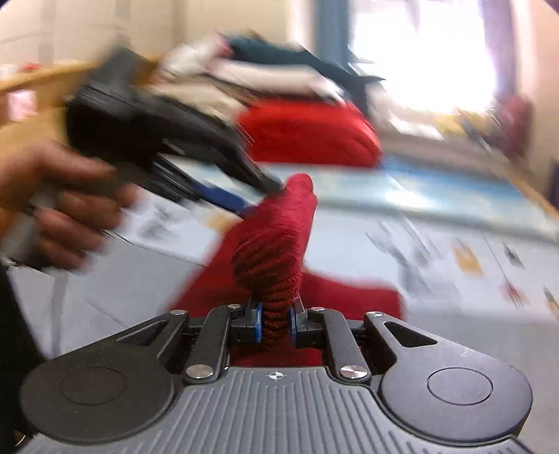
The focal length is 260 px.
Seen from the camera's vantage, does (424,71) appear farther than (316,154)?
Yes

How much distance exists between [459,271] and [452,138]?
105.1 centimetres

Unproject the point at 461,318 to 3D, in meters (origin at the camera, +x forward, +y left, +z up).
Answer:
(0.343, -0.309, -0.142)

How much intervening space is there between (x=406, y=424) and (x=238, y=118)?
113.4cm

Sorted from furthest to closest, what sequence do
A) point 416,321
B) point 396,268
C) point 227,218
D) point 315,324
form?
point 227,218 > point 396,268 > point 416,321 > point 315,324

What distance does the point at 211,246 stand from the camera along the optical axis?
56.3 cm

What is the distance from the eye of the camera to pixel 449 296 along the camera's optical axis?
15.40 inches

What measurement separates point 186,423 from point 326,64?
1212 mm

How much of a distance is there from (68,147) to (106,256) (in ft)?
1.592

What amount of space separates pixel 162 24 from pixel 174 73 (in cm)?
69.1

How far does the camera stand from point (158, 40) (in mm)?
1216

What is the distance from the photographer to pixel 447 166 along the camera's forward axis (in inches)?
44.04

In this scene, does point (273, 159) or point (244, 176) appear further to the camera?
point (273, 159)

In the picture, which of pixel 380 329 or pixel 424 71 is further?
pixel 424 71

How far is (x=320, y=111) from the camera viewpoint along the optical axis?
35.71 inches

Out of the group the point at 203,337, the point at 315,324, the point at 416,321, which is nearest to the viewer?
the point at 203,337

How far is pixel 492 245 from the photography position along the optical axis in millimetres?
520

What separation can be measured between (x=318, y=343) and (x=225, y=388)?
0.050 meters

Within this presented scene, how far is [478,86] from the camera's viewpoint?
1267 mm

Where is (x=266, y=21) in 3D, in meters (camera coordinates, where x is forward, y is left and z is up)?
(1.148, 0.065, 1.233)

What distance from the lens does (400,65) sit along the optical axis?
166.1 cm

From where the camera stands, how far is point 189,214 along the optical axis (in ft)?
2.319

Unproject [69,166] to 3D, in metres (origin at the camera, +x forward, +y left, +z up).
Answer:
(0.126, 0.135, 0.044)
